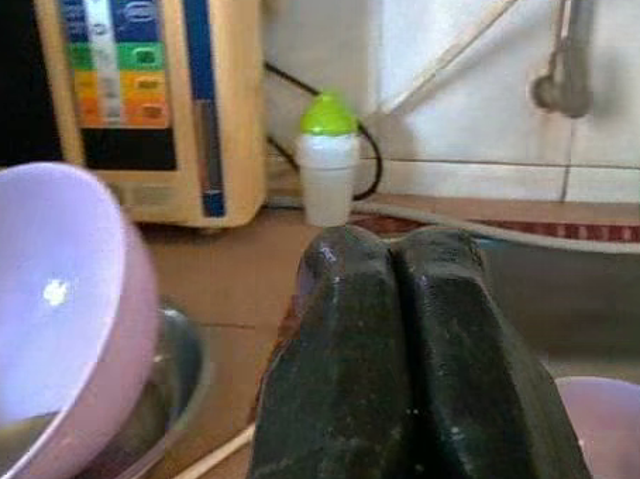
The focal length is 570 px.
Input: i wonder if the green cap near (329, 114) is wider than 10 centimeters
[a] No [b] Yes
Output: [a]
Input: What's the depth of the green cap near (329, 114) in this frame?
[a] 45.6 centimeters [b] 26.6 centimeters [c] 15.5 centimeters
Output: [a]
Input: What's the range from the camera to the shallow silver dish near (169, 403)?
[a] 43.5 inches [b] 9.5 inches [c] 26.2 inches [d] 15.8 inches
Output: [b]
